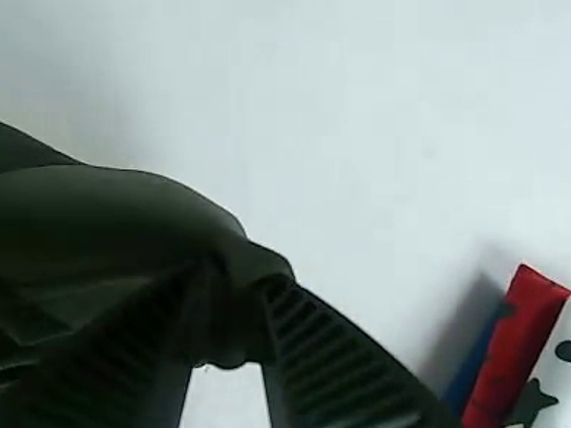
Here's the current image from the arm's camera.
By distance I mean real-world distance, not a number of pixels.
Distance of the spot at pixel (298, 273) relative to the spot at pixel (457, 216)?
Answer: ~82 millimeters
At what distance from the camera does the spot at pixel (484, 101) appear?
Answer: It's roughly 327 millimeters from the lens.
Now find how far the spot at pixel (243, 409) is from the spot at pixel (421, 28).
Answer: About 200 millimeters.
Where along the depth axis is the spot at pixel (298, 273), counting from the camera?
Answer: That's 300 millimeters.
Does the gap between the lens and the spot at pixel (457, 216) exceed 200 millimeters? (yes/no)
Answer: Yes
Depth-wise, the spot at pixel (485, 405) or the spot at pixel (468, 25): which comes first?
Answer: The spot at pixel (485, 405), it seems.
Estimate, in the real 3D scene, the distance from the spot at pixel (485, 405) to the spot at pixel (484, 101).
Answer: ~145 millimeters
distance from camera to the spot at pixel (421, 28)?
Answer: Estimated at 327 millimeters.
